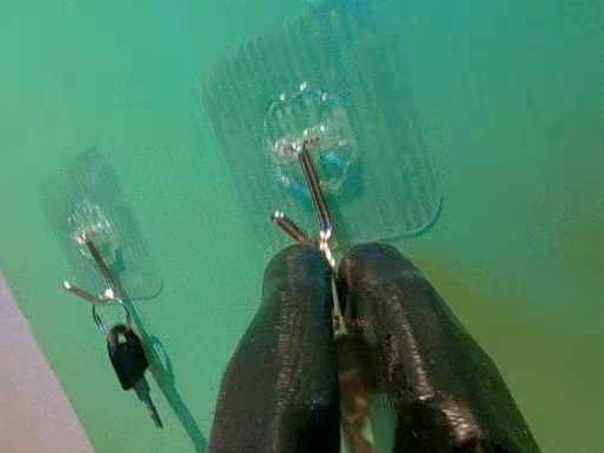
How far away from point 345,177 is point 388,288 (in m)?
0.040

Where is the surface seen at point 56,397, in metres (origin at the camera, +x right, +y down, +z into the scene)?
(-0.137, 0.095, 0.262)

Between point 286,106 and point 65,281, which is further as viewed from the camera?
point 65,281

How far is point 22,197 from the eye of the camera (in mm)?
201

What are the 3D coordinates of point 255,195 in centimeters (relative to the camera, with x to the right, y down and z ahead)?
(-1.3, -0.8, 13.0)

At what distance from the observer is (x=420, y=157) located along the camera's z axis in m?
0.102

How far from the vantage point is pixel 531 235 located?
94mm

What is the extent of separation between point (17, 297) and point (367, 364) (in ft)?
0.751

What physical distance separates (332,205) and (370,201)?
0.41 inches

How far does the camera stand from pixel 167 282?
16.5 centimetres

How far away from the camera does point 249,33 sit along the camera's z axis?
115 millimetres

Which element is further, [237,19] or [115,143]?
[115,143]

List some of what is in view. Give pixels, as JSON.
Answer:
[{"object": "silver key", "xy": [357, 430]}]

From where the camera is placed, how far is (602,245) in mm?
88

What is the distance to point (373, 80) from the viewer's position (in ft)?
0.335

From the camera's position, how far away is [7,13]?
0.165m

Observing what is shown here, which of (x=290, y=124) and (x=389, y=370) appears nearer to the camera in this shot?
(x=389, y=370)

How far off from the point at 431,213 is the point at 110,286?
0.438ft
